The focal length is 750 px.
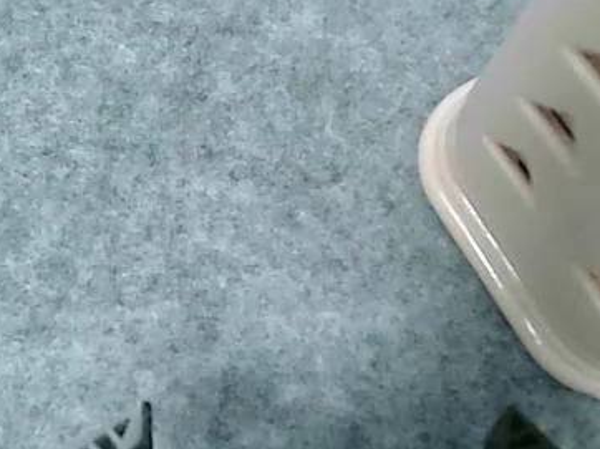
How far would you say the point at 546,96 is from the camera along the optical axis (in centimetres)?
10.3

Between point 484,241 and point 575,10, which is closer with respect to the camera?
point 575,10

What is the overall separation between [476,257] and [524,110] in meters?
0.036

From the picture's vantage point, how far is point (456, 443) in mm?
133

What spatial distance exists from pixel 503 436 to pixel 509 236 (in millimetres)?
36

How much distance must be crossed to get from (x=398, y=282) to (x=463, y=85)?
4.0 centimetres

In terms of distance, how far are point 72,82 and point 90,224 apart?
2.8cm

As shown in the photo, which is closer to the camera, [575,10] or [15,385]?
[575,10]

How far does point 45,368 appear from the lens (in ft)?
0.424

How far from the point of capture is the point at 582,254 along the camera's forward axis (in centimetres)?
11.4

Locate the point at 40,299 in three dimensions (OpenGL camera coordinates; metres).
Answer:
(-0.047, -0.013, -0.132)

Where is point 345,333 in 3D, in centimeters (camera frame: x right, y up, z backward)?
(0.8, -2.0, -13.6)

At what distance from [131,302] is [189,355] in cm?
1.4

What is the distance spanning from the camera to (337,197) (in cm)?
14.2

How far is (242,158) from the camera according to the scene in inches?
5.60

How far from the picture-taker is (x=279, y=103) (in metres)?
0.145

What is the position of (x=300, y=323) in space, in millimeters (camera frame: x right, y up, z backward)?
(0, -18, -136)

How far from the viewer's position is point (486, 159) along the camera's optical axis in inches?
4.94

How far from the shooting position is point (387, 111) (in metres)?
0.147

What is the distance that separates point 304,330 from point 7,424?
56mm

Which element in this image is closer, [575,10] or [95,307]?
[575,10]
